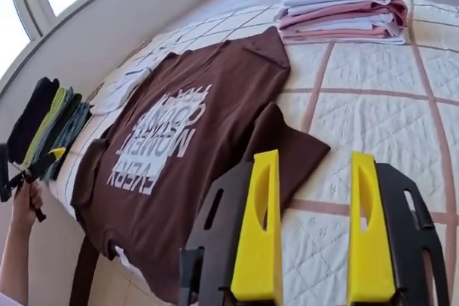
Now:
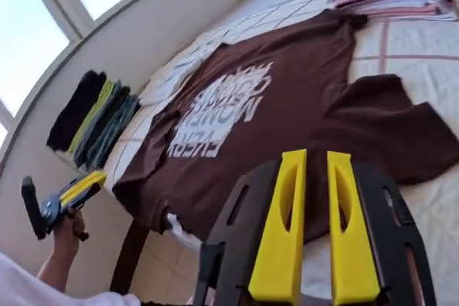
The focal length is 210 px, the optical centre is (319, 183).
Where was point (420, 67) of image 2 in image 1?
[352, 105]
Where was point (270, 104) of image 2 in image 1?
[202, 138]
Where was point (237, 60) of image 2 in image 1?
[179, 79]
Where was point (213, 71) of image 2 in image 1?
[156, 90]
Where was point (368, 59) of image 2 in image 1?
[302, 91]
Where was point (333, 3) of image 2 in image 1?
[279, 21]
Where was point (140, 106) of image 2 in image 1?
[91, 115]
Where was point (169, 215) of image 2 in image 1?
[115, 246]
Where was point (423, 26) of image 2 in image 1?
[368, 50]
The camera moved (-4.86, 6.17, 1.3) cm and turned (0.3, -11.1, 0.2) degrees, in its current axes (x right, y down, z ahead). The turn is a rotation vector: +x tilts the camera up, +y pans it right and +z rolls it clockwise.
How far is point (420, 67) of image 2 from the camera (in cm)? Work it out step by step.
Same point in image 1: (352, 105)
Lens distortion: too large to triangulate
Estimated depth ~ 27.5 cm
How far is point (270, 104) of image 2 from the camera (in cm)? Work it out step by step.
Same point in image 1: (202, 138)
Lens distortion: too large to triangulate
Estimated depth ~ 32.3 cm
